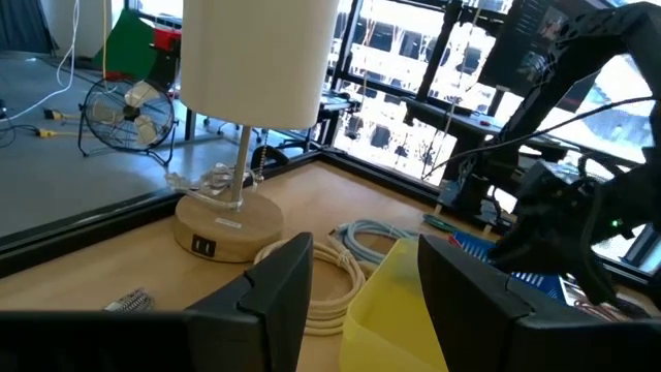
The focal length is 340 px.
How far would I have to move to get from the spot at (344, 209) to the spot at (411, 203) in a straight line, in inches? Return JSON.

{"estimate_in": 7}

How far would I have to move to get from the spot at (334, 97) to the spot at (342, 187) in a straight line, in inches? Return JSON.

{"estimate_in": 72}

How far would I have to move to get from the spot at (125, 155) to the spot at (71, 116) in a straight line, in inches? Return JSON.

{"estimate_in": 33}

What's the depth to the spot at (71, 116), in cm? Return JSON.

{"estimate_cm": 284}

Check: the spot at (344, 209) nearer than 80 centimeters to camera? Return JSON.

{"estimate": true}

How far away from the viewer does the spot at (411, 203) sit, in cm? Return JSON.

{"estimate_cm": 73}

